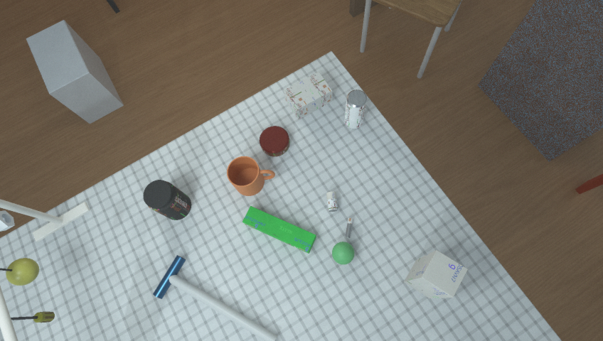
| depth of the box seen at <436, 275> | 75.0 centimeters. |
| camera range to the ball seen at <343, 253> | 90.9 centimeters. |
| pixel <55, 217> distance from lens | 100.6 centimeters. |
| the can seen at <274, 141> depth value | 104.6 centimeters. |
| range to pixel <42, 218> | 96.6 centimeters. |
| depth to pixel <302, 225> | 99.6 centimeters. |
| real distance the ball seen at <343, 253> to pixel <42, 218> | 78.2 centimeters. |
| camera range to pixel <93, 209> | 105.4 centimeters. |
